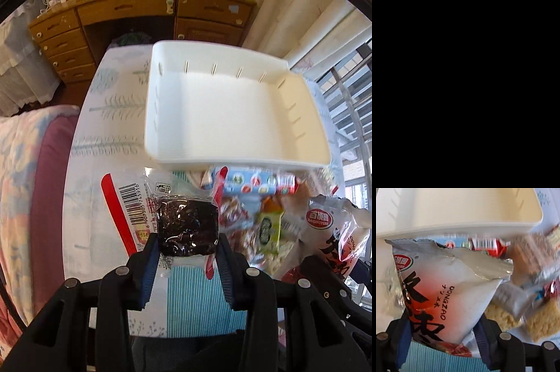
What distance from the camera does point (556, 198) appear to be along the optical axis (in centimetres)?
31.8

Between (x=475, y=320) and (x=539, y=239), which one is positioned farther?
(x=539, y=239)

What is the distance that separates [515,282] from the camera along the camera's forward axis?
28.1cm

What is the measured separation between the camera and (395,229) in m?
0.311

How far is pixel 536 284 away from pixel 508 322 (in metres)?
0.079

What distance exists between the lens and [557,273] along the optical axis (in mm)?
240

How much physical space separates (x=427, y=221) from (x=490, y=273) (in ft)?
0.919

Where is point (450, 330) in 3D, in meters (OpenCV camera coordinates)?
(-0.010, 0.031, 0.092)

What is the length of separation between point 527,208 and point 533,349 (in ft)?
0.902

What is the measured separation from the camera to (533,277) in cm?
24.0

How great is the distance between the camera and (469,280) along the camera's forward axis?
3.50 inches

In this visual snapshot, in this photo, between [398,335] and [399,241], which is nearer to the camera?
[398,335]

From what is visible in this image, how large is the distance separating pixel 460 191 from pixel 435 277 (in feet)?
1.042

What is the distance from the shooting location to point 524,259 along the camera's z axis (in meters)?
0.251

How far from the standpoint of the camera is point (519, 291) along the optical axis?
22.5 centimetres

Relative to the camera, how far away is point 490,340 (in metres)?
0.079

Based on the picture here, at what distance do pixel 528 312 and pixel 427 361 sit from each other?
219 millimetres

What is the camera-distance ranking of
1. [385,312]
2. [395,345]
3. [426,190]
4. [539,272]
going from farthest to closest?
[426,190], [385,312], [539,272], [395,345]

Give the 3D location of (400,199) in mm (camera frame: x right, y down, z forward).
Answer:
(-169, -208, 329)

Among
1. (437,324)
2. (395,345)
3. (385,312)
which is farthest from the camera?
(385,312)

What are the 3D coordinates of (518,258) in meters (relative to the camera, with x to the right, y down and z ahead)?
(0.092, -0.038, 0.267)

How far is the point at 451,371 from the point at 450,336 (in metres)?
0.233

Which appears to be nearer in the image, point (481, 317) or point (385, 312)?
point (481, 317)
